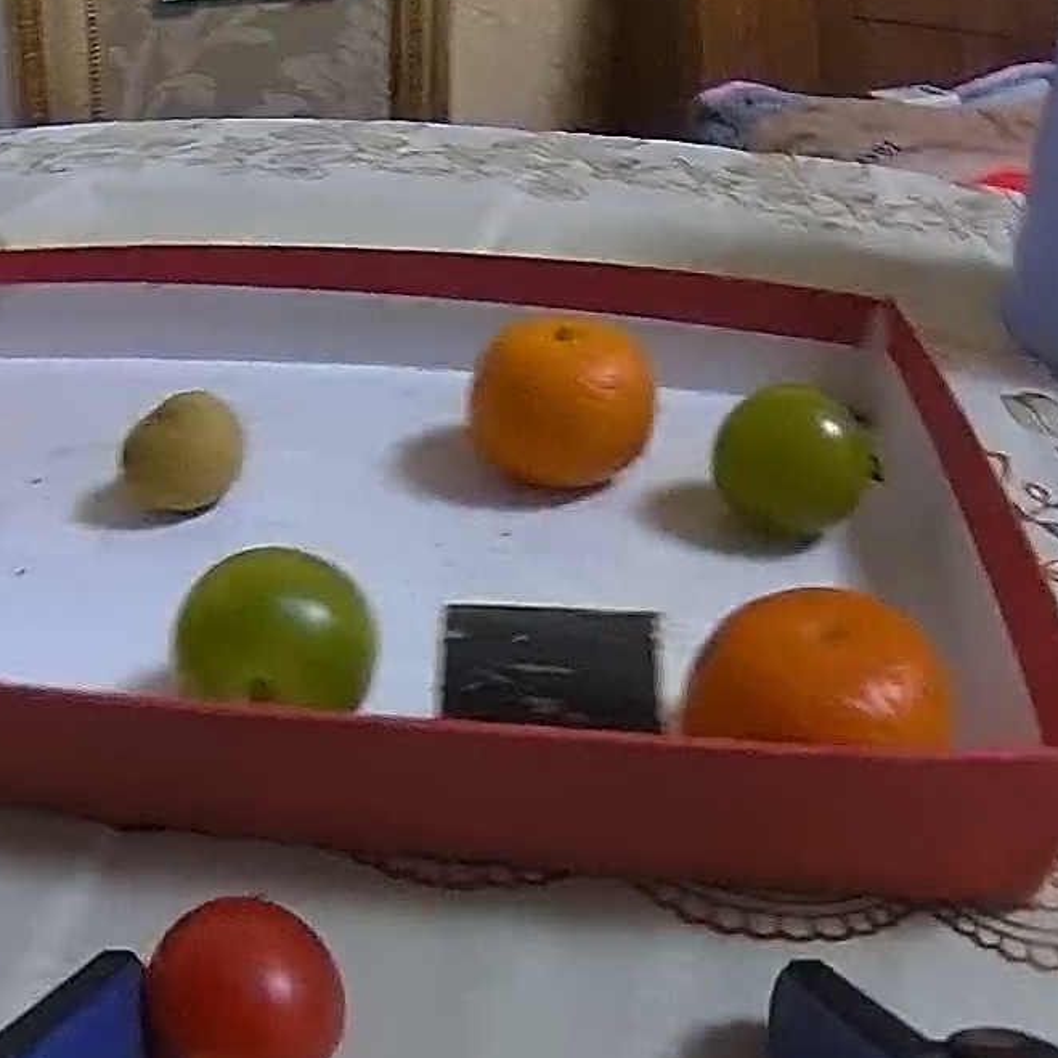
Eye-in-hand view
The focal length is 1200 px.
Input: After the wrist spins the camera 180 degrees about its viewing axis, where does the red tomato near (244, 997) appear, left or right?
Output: Right.
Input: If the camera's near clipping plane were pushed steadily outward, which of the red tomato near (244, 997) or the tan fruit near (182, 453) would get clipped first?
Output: The red tomato.
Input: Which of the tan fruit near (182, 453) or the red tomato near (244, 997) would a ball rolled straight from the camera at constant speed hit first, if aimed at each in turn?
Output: The red tomato.
